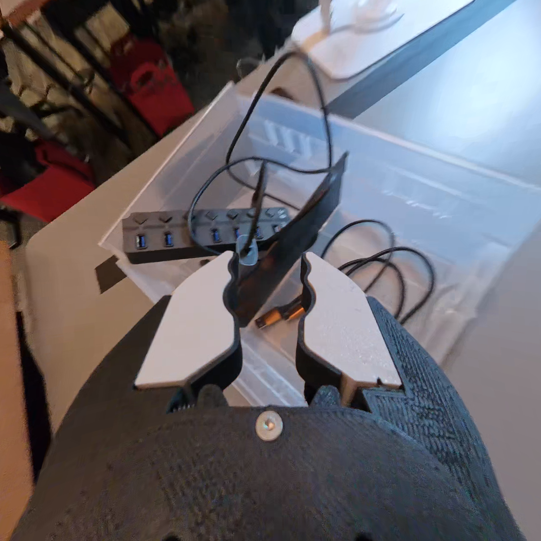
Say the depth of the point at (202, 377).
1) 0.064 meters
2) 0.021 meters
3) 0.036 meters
1)
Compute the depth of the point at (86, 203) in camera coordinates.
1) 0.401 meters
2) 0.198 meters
1)
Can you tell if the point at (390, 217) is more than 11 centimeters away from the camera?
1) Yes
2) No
1)
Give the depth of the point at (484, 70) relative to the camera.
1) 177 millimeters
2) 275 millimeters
2)
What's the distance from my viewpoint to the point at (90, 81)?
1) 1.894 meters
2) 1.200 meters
1)
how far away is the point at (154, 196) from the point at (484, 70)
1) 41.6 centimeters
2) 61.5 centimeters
1)
